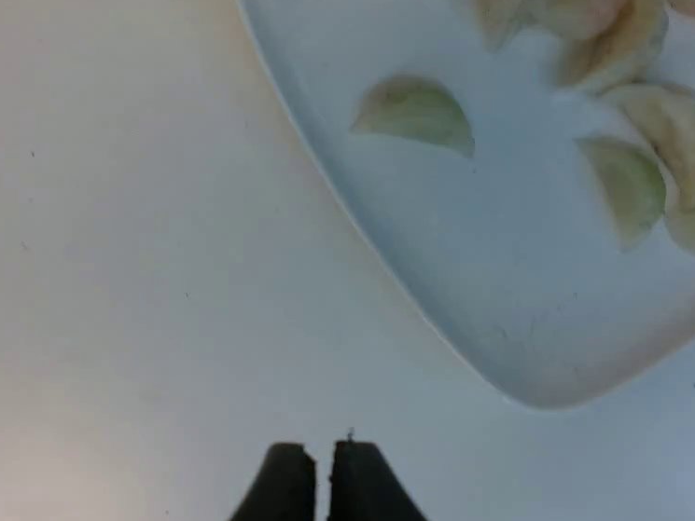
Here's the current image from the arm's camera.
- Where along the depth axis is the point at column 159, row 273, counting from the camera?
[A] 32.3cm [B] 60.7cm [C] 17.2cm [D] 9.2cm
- [A]
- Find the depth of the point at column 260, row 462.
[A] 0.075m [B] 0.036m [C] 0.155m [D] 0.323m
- [D]
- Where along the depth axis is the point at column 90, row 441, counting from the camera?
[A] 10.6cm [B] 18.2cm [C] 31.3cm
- [C]
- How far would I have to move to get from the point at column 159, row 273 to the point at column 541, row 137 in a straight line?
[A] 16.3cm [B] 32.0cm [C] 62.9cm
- [A]
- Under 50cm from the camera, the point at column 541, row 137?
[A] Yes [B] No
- [A]
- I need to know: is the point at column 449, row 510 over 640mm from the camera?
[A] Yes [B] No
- [B]
